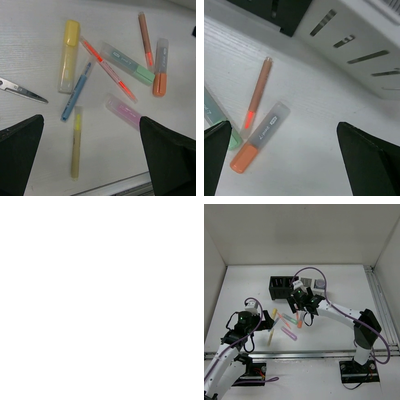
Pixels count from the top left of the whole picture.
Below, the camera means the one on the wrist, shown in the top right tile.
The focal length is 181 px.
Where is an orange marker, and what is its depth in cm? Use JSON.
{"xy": [259, 138], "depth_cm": 25.3}
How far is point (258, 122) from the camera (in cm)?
26.4
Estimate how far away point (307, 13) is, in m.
0.186
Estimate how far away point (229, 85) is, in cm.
25.6
